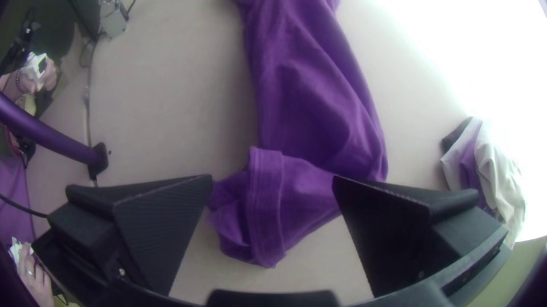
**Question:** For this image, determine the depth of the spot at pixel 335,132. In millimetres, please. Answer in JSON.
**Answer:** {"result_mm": 168}

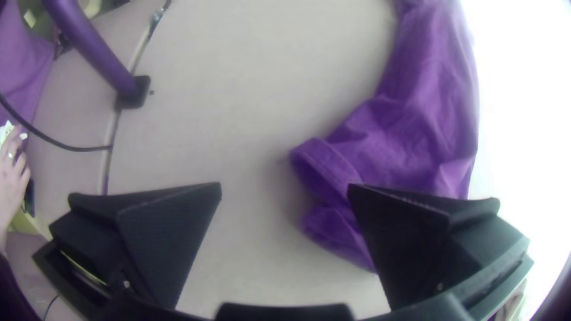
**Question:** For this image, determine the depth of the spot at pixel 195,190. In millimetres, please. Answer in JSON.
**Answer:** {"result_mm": 78}

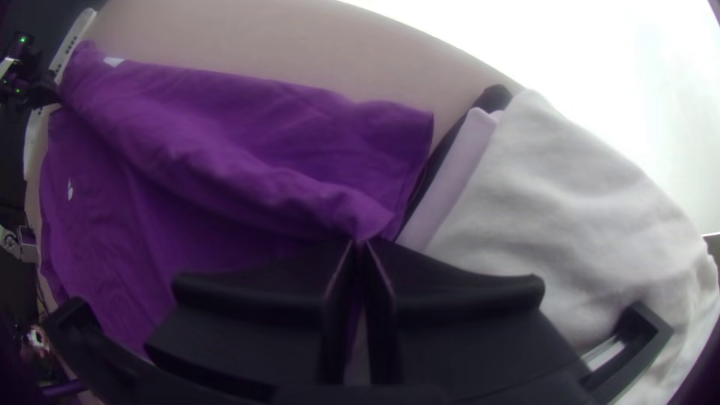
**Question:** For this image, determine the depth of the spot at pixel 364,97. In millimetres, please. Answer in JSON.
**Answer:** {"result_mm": 173}

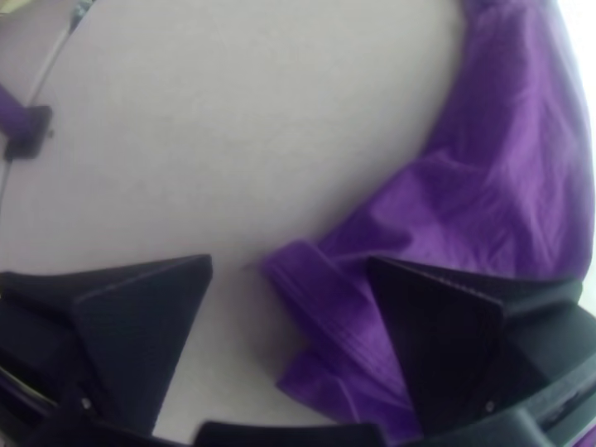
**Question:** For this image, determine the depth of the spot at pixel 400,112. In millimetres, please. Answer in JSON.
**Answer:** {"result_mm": 180}

